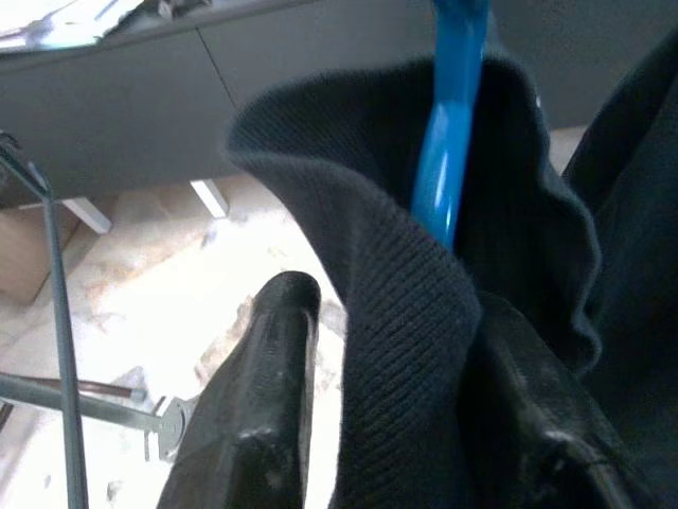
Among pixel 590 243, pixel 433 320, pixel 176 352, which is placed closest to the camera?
pixel 433 320

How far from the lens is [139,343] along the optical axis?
38.70 inches

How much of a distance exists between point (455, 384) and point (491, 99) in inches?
2.21

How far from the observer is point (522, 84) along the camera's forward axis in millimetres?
79

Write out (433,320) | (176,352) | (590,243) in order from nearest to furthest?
(433,320) → (590,243) → (176,352)

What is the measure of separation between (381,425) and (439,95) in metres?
0.058

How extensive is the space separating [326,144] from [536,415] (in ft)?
0.181

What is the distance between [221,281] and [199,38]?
0.530 m

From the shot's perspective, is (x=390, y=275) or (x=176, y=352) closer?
(x=390, y=275)

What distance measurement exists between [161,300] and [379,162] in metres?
1.060

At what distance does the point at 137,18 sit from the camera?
73.2cm

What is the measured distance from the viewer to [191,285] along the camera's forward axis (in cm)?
104.6

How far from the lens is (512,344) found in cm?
6.6

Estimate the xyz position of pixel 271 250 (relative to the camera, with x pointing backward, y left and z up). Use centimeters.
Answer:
(-105.5, 17.1, 1.2)

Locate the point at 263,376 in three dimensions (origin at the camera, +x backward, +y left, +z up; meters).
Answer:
(-0.060, 0.011, -0.017)

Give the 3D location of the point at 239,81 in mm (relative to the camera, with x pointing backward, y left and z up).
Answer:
(-782, 186, 320)

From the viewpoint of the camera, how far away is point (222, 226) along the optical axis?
114.7 centimetres

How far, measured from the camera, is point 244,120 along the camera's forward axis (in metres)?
0.074

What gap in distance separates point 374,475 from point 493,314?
0.109 feet

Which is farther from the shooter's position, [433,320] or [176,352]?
[176,352]

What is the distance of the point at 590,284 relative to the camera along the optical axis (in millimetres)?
87

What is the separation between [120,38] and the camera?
2.417ft

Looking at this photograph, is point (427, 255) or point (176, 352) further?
point (176, 352)
